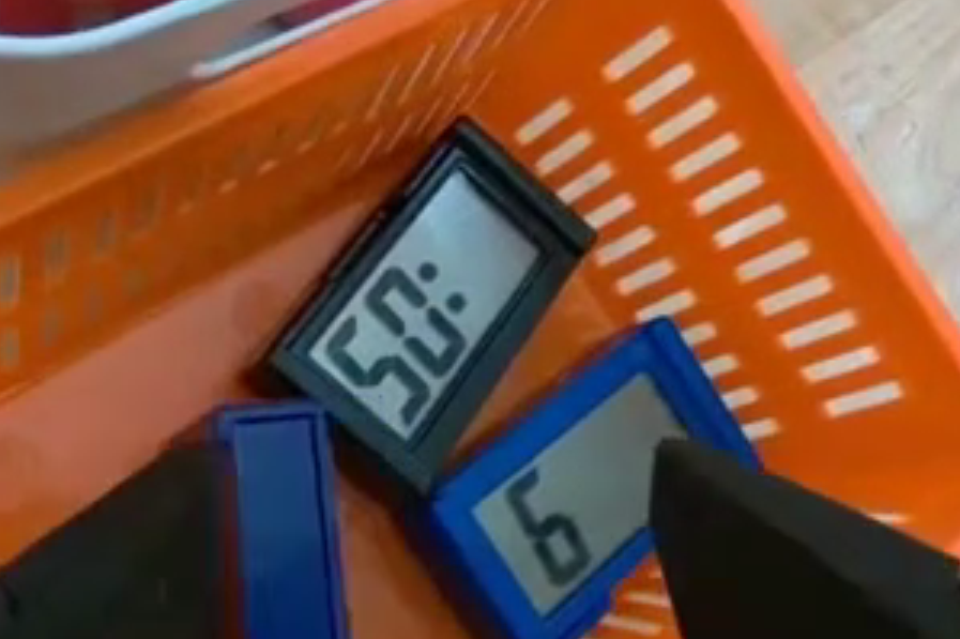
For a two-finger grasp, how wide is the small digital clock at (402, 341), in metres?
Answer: roughly 0.035 metres
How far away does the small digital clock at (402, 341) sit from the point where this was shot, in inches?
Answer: roughly 7.2 inches
